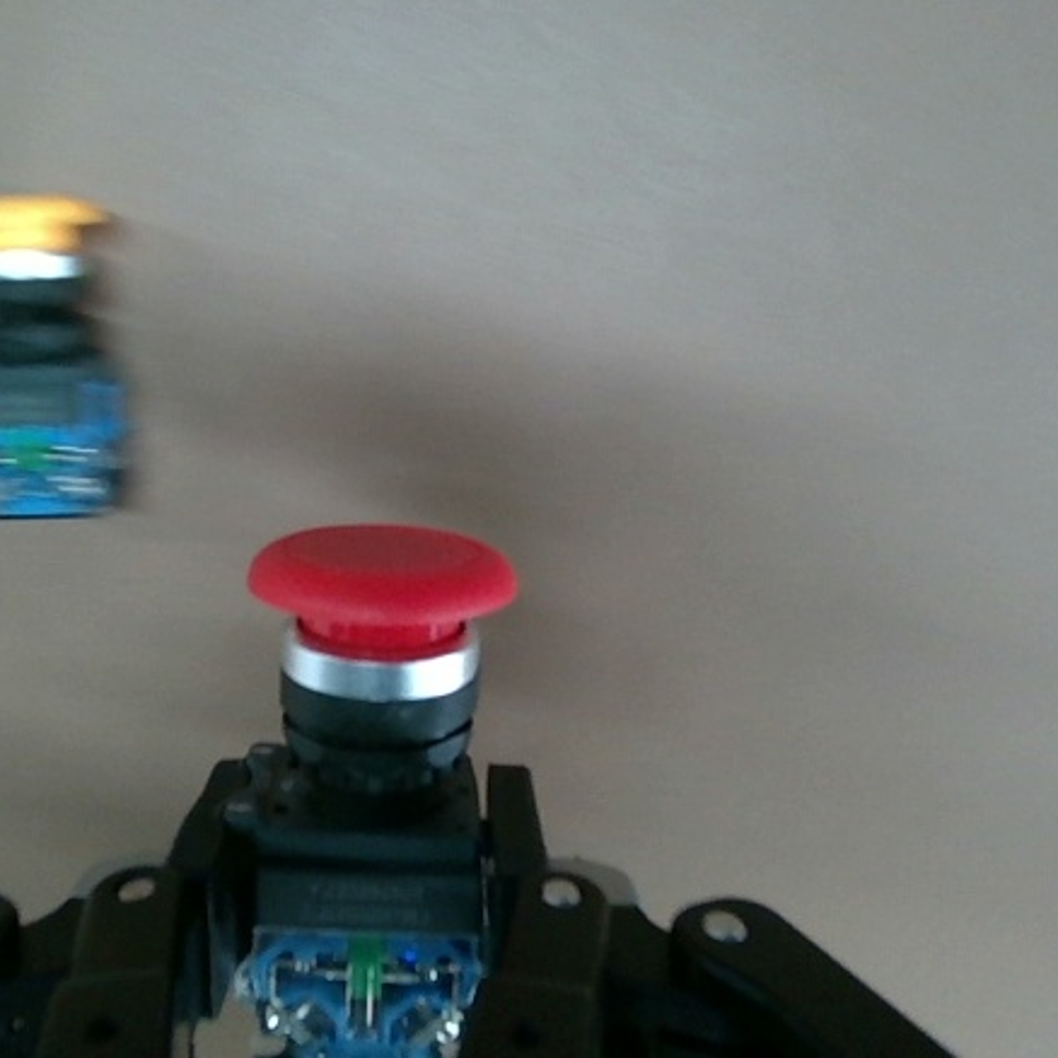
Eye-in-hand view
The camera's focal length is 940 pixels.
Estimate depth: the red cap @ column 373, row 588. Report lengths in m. About 0.136 metres
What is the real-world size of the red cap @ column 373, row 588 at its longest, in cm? About 4.0 centimetres
